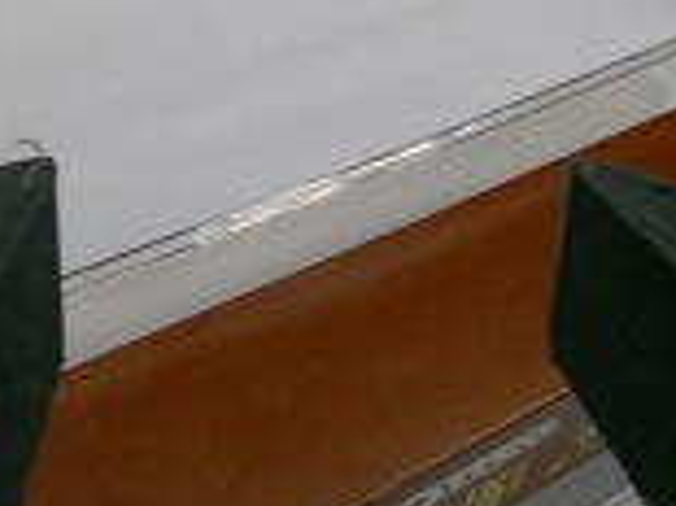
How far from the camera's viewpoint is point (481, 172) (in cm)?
30.5

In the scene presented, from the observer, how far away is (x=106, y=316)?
0.832 ft

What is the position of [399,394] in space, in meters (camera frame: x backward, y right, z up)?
(-0.176, 0.010, -0.025)

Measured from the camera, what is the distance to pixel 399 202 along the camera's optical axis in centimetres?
29.3

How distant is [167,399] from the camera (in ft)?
0.55

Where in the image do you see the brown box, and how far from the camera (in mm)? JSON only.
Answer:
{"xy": [377, 390], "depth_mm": 176}

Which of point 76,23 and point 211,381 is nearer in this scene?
point 211,381

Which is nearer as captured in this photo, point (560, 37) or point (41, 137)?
point (41, 137)

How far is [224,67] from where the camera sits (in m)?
0.33

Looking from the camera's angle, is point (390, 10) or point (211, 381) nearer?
point (211, 381)

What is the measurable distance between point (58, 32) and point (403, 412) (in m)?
0.22

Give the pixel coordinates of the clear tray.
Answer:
(512,137)

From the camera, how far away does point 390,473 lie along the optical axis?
6.52 inches

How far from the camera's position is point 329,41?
34.2 cm

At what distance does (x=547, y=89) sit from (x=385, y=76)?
0.183ft

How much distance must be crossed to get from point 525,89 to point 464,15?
4.6 cm

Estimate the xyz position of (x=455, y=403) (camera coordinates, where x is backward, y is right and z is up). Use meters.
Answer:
(-0.177, 0.020, -0.027)

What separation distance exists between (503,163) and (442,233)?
0.11 metres

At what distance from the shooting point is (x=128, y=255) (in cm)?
26.7
